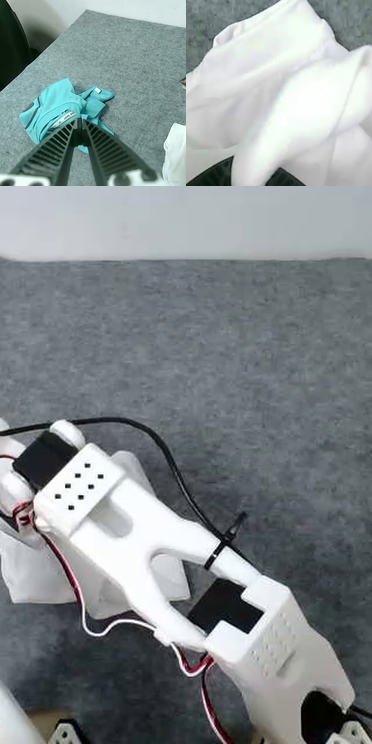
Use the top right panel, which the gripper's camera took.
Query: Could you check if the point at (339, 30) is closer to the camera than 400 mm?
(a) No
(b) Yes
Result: b
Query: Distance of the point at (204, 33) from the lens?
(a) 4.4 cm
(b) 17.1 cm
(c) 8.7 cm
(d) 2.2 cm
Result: b
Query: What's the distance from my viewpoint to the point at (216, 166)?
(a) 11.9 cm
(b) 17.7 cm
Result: a
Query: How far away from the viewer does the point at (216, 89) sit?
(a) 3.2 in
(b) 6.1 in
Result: b
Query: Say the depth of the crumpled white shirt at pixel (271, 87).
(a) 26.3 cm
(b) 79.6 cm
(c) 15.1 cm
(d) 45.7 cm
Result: c
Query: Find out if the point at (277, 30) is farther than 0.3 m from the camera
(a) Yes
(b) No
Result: b
